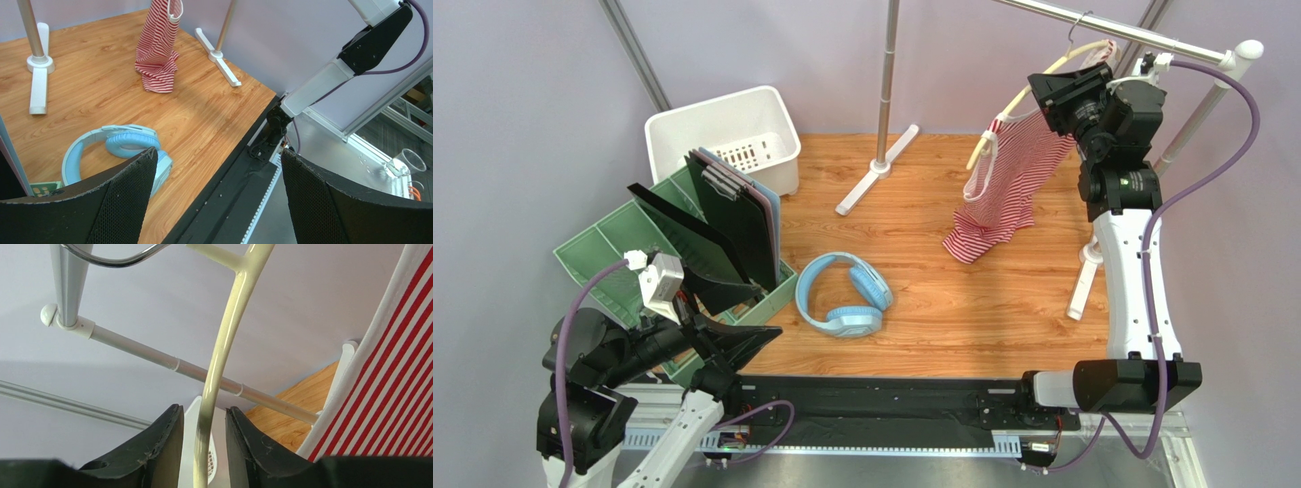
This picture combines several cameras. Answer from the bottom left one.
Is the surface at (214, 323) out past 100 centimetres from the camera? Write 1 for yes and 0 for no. 0
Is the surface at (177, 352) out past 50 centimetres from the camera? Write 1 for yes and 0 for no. 1
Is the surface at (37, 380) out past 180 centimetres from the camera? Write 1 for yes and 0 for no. 0
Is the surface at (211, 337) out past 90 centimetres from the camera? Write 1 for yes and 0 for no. 0
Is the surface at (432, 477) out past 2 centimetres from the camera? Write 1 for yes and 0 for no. 1
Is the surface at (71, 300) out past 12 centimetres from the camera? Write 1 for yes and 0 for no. 1
